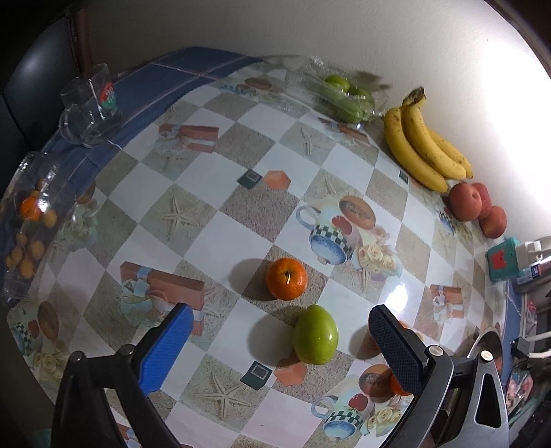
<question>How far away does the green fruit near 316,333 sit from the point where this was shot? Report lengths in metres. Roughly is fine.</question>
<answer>around 0.16 m</answer>
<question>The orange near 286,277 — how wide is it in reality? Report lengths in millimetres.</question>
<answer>around 36 mm</answer>
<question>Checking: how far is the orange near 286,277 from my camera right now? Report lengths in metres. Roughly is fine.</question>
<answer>around 0.17 m</answer>
